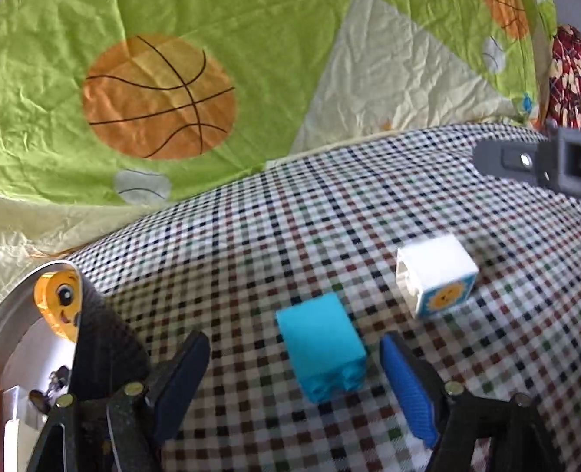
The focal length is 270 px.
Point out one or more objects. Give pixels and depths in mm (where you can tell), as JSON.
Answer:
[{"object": "turquoise toy brick", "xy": [323, 346], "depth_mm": 106}, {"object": "round metal tin", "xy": [1, 325]}, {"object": "checked cloth", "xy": [344, 212], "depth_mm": 227}, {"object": "yellow smiley toy", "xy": [60, 301]}]

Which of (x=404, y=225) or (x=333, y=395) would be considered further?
(x=404, y=225)

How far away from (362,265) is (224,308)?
0.10 m

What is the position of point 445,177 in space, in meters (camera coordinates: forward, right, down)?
(0.242, 0.162, -0.065)

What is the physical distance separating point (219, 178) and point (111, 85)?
17.6cm

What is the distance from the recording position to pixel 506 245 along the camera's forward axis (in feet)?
0.52

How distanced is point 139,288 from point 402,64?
38.8cm

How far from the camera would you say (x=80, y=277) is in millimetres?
123

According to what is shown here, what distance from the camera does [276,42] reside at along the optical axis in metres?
0.22

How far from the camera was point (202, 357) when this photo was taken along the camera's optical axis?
0.325 feet

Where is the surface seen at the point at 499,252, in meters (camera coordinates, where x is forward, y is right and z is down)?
(0.155, 0.157, 0.008)

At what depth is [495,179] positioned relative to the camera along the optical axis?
22.7cm

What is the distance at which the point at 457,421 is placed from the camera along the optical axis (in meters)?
0.05

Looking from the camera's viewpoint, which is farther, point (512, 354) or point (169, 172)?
point (169, 172)

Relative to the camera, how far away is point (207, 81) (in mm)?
227

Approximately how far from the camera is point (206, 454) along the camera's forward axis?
97mm

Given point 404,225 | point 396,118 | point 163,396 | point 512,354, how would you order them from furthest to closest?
point 396,118
point 404,225
point 512,354
point 163,396

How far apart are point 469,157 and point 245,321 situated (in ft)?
1.00
